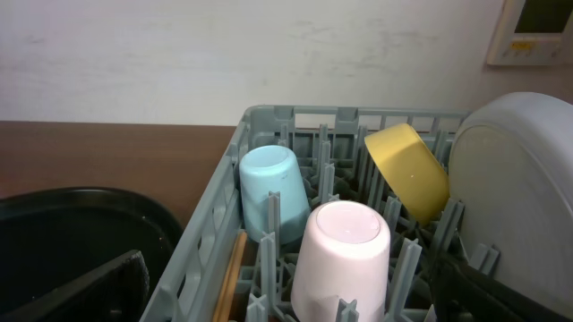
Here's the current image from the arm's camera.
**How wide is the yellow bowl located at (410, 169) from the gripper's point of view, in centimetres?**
I'd say 5.0 centimetres.

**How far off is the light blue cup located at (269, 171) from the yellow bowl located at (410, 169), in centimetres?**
Somewhere around 13.4 centimetres.

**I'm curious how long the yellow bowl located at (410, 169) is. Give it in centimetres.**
About 9.8 centimetres.

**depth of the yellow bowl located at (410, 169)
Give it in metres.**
It's roughly 0.277 metres from the lens.

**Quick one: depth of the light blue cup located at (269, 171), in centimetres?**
I'd estimate 26.8 centimetres.

